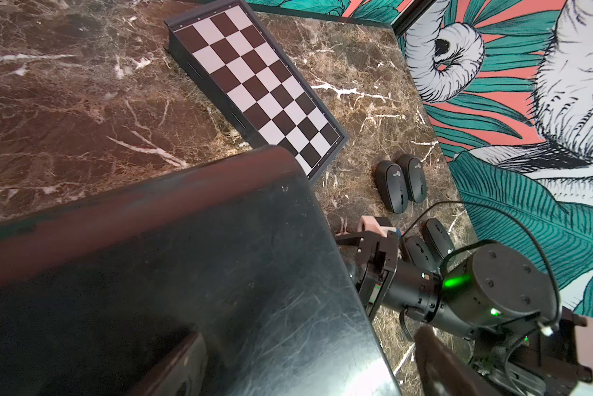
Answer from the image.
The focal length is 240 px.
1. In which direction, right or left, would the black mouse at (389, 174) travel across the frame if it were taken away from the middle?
right
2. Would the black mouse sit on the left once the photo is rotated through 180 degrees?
yes
